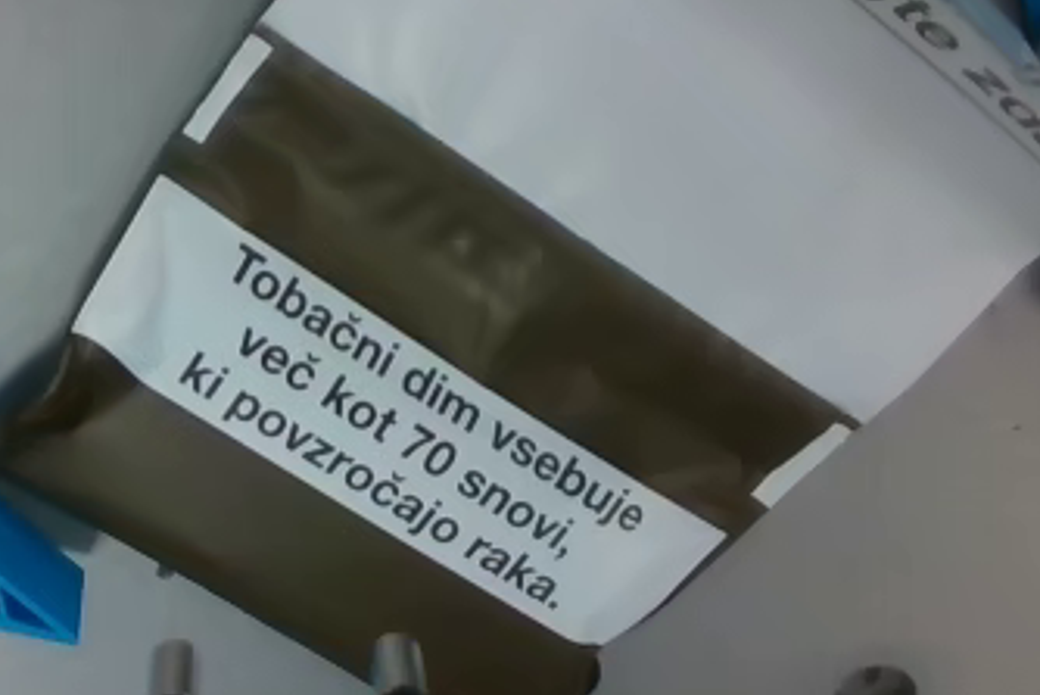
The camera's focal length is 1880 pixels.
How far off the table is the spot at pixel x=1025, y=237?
1.7 centimeters
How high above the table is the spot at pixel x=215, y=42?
0.0 centimeters
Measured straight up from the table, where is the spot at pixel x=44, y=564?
1.7 centimeters
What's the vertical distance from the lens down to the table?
34.4 centimeters
